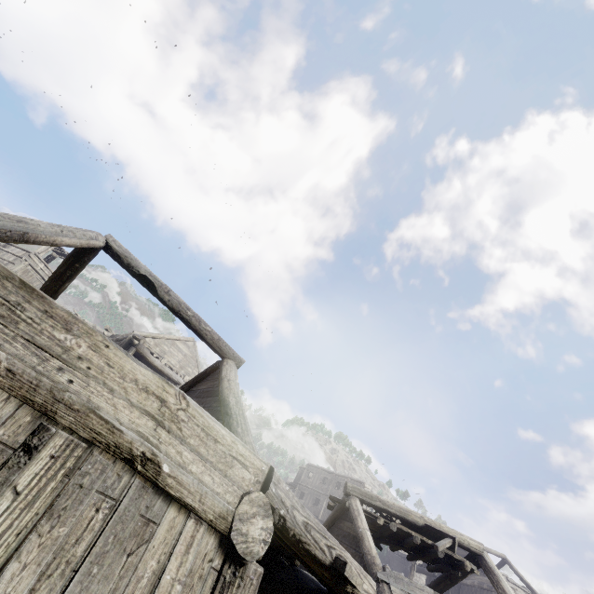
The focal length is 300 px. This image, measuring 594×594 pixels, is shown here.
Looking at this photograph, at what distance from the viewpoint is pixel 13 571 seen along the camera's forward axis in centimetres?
221

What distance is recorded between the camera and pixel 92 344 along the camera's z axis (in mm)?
3012

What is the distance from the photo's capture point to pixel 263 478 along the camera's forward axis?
3.64 meters

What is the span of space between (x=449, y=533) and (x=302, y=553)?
925 centimetres

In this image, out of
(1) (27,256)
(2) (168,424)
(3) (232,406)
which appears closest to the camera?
(2) (168,424)

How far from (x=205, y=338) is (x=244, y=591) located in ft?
19.9

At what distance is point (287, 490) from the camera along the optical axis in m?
3.73

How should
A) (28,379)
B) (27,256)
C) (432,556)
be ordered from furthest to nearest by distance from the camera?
1. (27,256)
2. (432,556)
3. (28,379)

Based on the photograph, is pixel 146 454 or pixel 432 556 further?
pixel 432 556

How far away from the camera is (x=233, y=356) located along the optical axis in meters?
8.66

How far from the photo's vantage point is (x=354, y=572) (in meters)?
3.71

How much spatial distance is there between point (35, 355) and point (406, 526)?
42.0 ft

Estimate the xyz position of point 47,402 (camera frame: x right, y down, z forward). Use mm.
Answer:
(-2200, 934, 2612)

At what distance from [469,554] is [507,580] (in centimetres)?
2556

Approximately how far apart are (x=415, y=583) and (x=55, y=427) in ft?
31.0

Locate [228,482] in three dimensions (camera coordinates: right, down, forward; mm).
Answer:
(-780, 2111, 3370)

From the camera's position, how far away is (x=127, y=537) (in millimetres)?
2724

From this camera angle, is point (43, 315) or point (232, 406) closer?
point (43, 315)

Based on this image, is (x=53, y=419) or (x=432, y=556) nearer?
(x=53, y=419)

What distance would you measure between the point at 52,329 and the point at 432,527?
12670 mm

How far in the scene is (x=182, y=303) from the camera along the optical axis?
838 centimetres

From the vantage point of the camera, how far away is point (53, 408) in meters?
2.63

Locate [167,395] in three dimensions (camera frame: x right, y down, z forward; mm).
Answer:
(-1452, 1102, 3316)
